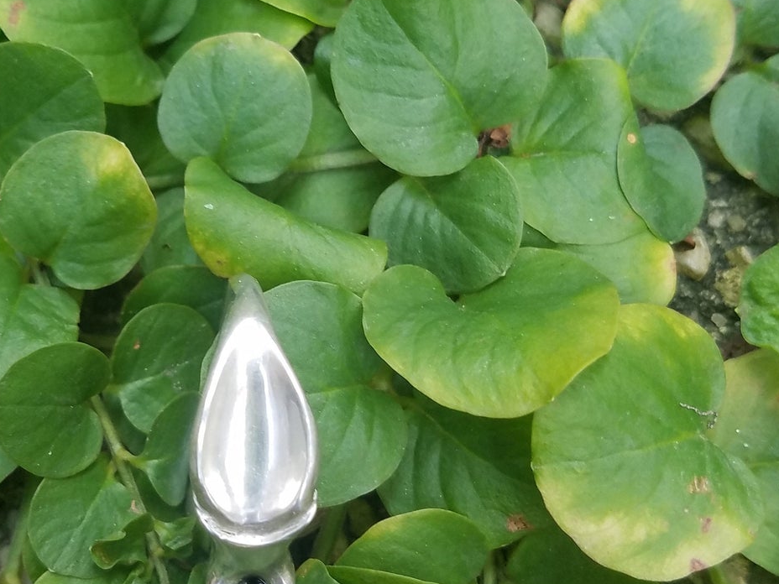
<question>How wide is the clover-like leaf located at [647, 455] from the gripper's point of view?</question>
<answer>Just about 16 millimeters.</answer>
<question>How far is the clover-like leaf located at [647, 455] from where the picture was taken?</question>
<answer>The depth is 123 millimeters.</answer>
